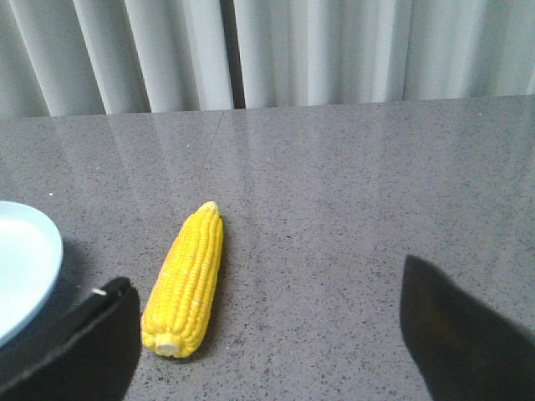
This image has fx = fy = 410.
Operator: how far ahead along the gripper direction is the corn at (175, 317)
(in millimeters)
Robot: Close to 155 mm.
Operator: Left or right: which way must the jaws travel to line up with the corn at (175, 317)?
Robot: Looks like left.
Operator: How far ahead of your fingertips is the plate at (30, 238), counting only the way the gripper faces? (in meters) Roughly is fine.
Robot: 0.30 m ahead.
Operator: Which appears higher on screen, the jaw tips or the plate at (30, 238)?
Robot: The plate at (30, 238) is higher in the picture.
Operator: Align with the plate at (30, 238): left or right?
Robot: Hmm, left.
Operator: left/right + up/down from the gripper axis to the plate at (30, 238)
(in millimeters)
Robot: It's 260 mm to the left and 136 mm down.
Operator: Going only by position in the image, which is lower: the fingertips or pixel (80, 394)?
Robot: Pixel (80, 394) is lower in the image.
